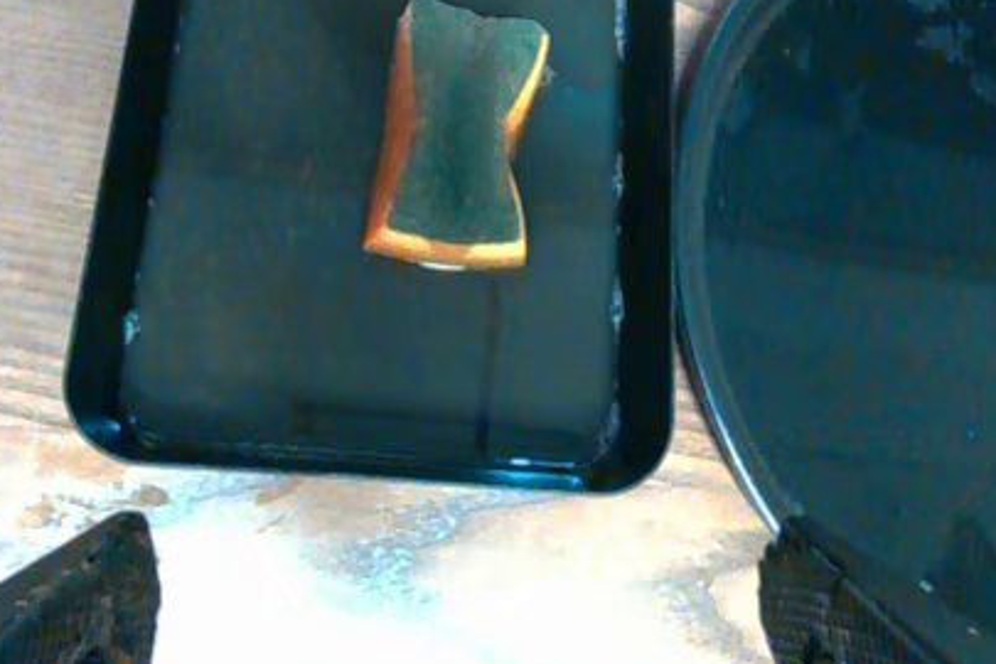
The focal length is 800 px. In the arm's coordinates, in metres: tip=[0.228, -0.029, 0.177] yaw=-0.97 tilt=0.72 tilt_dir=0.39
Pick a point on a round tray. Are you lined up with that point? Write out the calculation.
Round tray: at (972, 301)
Going straight down, the gripper lands at: (354, 505)
Gap right in the picture ≈ 0.252 m
Gap up in the picture ≈ 0.083 m
Picture right, in the arm's axes = (cos(yaw), sin(yaw)) = (cos(-0.97), sin(-0.97)) = (0.565, -0.825)
Picture up, in the arm's axes = (-sin(yaw), cos(yaw)) = (0.825, 0.565)
Move = gap right × picture right + gap up × picture up = 0.252 × (0.565, -0.825) + 0.083 × (0.825, 0.565) = (0.211, -0.161) m
New position = tip + move = (0.228, -0.029) + (0.211, -0.161) = (0.439, -0.190) m
Length of the move = √(0.211² + (-0.161)²) = 0.265 m
Lined up (within 0.02 m)? 0.265 ≥ 0.02, so no
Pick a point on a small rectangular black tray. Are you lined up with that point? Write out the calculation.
Small rectangular black tray: at (114, 276)
Going straight down, the gripper lands at: (354, 505)
Gap right in the picture ≈ -0.081 m
Gap up in the picture ≈ 0.070 m
Picture right, in the arm's axes = (cos(yaw), sin(yaw)) = (cos(-0.97), sin(-0.97)) = (0.565, -0.825)
Picture up, in the arm's axes = (-sin(yaw), cos(yaw)) = (0.825, 0.565)
Move = gap right × picture right + gap up × picture up = -0.081 × (0.565, -0.825) + 0.070 × (0.825, 0.565) = (0.012, 0.106) m
New position = tip + move = (0.228, -0.029) + (0.012, 0.106) = (0.240, 0.077) m
Length of the move = √(0.012² + 0.106²) = 0.107 m
Lined up (within 0.02 m)? 0.107 ≥ 0.02, so no
